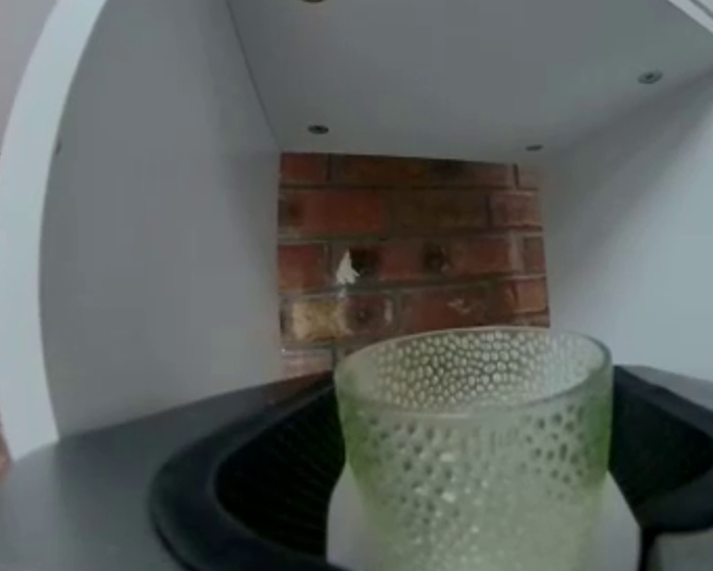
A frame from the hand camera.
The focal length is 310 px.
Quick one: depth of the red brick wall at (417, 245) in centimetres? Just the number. 36.2
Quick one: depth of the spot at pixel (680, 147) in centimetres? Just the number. 11.3
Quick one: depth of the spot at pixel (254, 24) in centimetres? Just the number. 11.2
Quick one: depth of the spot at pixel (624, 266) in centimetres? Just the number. 18.1
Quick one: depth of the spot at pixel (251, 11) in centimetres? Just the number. 10.4
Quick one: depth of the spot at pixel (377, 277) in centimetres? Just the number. 36.2
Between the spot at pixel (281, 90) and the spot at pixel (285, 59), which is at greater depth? spot at pixel (281, 90)
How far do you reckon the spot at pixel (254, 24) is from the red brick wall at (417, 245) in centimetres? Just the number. 28.4
